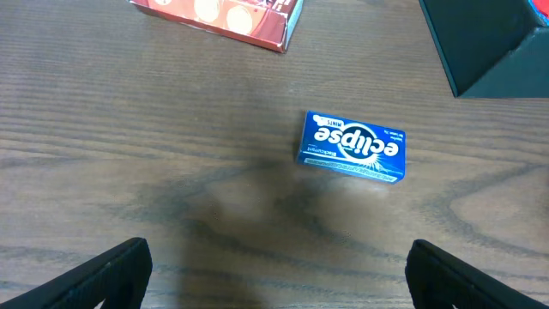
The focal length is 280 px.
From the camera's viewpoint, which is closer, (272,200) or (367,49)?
(272,200)

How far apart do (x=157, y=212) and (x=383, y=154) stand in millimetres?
164

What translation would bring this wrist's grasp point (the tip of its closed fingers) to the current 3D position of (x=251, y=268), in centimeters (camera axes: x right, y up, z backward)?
(-1.5, -4.1, -8.8)

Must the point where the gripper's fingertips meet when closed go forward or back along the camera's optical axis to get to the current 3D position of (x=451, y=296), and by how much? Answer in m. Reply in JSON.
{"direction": "back", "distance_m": 0.024}

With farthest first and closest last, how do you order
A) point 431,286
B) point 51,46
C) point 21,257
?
point 51,46 → point 21,257 → point 431,286

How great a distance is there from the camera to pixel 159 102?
0.23m

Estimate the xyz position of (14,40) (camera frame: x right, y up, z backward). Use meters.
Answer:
(-0.227, 0.099, -0.238)

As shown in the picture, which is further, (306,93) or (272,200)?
(306,93)

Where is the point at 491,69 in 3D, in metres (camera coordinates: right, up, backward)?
(0.169, 0.068, -0.218)

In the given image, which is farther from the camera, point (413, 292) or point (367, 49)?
point (367, 49)

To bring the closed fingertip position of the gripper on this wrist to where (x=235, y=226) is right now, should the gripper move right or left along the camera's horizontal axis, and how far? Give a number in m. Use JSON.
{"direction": "left", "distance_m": 0.028}

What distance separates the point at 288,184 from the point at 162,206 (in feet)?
0.30

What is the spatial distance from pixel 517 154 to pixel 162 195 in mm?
289

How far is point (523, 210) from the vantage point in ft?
0.70

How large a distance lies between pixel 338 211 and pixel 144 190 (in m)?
0.14

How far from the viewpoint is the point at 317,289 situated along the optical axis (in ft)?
0.59

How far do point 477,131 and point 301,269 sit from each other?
0.19m

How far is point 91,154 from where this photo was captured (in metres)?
0.20

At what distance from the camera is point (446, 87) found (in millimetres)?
257

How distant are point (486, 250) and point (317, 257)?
0.409 ft

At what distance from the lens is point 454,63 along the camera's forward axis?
10.00 inches

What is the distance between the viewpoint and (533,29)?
0.602 feet

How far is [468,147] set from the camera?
23.3cm

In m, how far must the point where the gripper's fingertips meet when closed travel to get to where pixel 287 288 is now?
0.10

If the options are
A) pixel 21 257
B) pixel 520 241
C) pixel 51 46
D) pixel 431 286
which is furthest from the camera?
pixel 51 46

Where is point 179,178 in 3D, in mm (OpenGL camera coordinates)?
(-71, -17, -203)

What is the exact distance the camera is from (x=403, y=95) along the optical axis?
0.25m
